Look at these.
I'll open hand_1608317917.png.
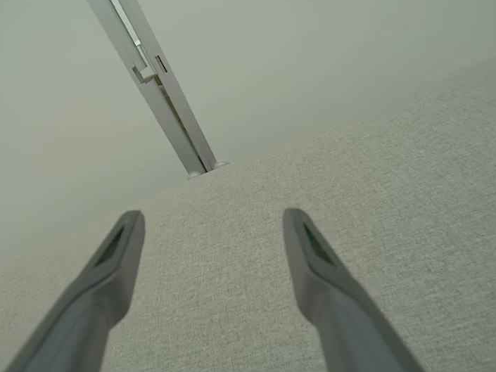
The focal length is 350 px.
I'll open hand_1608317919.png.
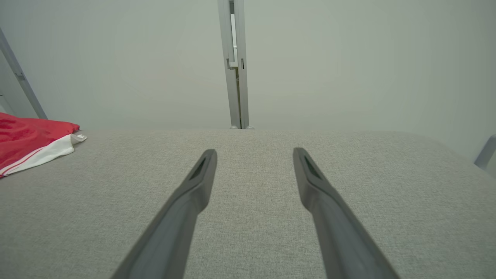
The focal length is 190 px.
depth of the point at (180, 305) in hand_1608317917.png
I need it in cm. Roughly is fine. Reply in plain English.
The estimated depth of the point at (180, 305) in hand_1608317917.png from the camera is 28 cm.
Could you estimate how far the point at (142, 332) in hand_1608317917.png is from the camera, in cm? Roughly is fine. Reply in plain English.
The point at (142, 332) in hand_1608317917.png appears at a camera distance of 27 cm.
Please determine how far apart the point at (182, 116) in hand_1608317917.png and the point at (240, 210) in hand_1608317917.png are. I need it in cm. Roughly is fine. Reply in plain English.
The distance separating the point at (182, 116) in hand_1608317917.png and the point at (240, 210) in hand_1608317917.png is roughly 44 cm.
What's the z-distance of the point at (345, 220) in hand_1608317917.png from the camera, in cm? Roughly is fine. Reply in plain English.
The z-distance from the camera to the point at (345, 220) in hand_1608317917.png is 30 cm.
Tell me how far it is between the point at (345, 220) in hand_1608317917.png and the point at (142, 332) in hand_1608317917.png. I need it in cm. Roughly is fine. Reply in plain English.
A string stretched from the point at (345, 220) in hand_1608317917.png to the point at (142, 332) in hand_1608317917.png would measure 19 cm.
